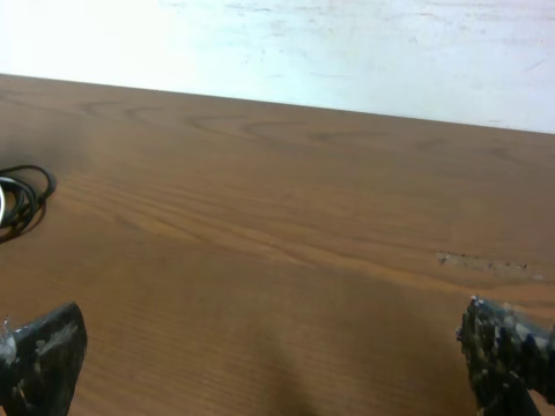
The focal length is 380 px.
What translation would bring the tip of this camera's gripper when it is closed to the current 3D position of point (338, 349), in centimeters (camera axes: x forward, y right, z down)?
(15.8, 4.4, 6.1)

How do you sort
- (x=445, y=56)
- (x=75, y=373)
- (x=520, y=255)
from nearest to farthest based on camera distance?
1. (x=75, y=373)
2. (x=520, y=255)
3. (x=445, y=56)

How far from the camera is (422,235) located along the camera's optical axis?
0.35 metres

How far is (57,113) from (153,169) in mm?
266

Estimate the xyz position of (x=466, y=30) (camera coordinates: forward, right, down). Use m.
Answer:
(0.483, 0.242, -0.227)

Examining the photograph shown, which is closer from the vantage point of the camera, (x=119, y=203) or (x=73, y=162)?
(x=119, y=203)

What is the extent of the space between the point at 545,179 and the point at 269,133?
333mm

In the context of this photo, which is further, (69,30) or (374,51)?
(69,30)

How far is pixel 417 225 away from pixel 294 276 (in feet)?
0.45

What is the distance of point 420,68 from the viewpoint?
523 millimetres

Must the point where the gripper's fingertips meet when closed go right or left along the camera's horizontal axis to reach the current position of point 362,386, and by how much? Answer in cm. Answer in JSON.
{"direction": "right", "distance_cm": 5.5}

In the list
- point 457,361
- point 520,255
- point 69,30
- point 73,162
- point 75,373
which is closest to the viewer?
point 75,373

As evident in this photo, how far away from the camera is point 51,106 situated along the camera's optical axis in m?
0.60

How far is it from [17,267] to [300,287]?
0.789ft

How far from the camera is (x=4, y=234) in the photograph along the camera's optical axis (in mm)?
347

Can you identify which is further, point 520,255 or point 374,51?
point 374,51

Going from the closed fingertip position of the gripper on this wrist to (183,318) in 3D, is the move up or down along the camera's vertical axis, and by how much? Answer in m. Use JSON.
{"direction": "down", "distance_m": 0.046}

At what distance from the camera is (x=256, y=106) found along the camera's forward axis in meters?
0.60

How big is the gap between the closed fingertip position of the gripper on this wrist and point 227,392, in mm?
156

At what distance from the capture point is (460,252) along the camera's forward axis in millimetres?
330

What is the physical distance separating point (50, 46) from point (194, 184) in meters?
0.51

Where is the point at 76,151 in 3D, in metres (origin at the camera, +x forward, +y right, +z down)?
(0.478, -0.261, -0.073)

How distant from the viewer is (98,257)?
0.32 metres

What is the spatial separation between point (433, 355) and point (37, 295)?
0.968 ft

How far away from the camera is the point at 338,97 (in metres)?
0.58

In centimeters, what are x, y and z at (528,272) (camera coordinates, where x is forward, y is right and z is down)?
(31.1, 20.5, 5.2)

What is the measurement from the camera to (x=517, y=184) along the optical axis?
417 mm
